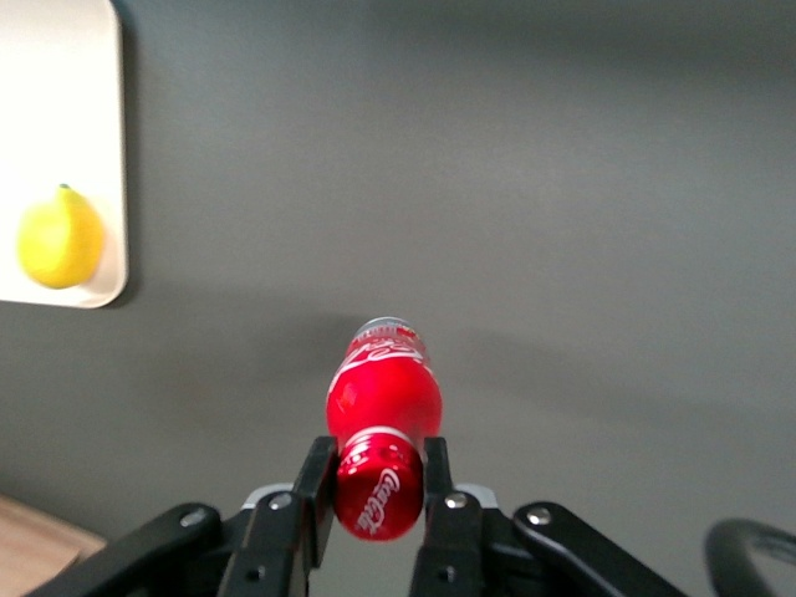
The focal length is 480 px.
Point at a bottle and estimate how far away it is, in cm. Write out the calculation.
Location: (382, 401)
Opposite edges: (328, 429), (438, 429)
Size in the image = 438 − 328 = 110 px
Physical size ≈ 3.9 cm
Distance from the camera = focal length × physical size / size in the image = 480 × 3.9 / 110 = 17.0 cm
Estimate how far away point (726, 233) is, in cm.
41.0
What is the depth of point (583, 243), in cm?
41.3
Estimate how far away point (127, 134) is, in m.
0.40
